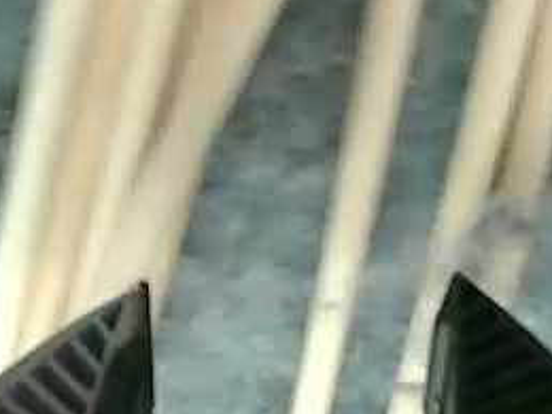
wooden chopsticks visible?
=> yep
